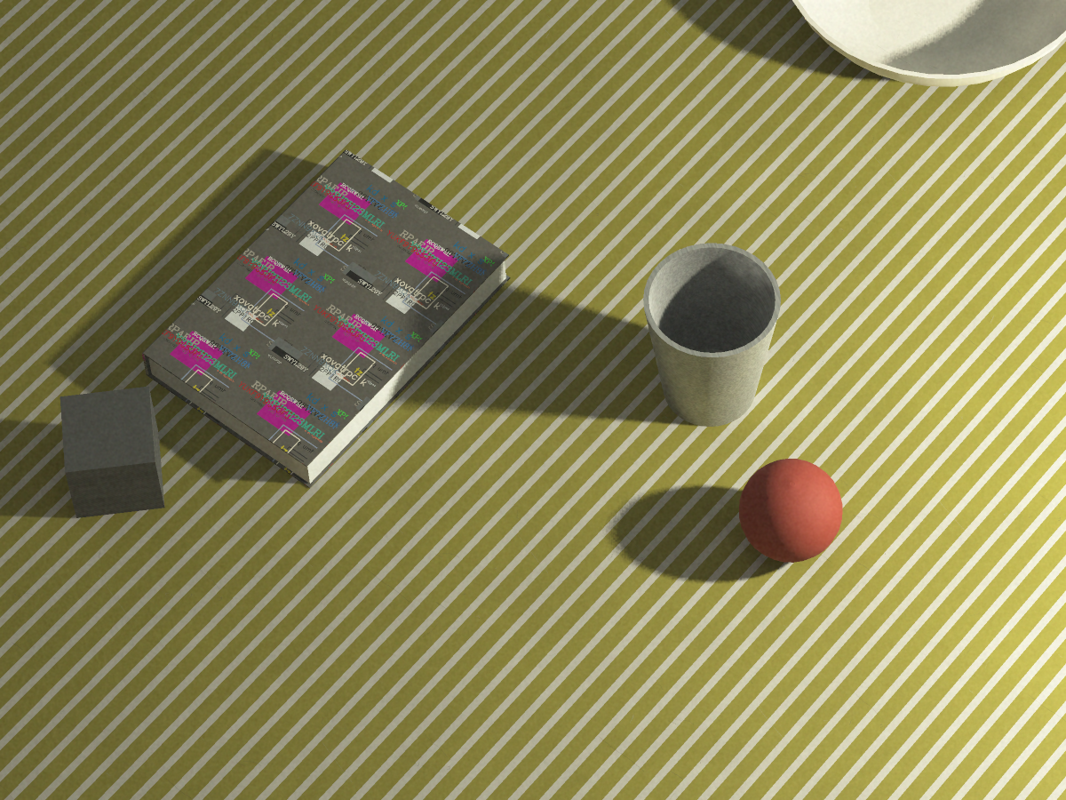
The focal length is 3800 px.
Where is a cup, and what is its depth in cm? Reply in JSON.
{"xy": [711, 329], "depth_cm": 215.2}
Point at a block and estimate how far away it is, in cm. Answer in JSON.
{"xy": [112, 452], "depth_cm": 208.4}
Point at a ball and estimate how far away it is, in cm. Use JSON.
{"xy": [791, 510], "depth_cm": 205.0}
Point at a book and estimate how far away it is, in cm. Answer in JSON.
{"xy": [327, 317], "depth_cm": 215.8}
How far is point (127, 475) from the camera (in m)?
2.09
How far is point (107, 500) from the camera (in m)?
2.11
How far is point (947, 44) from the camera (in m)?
2.28
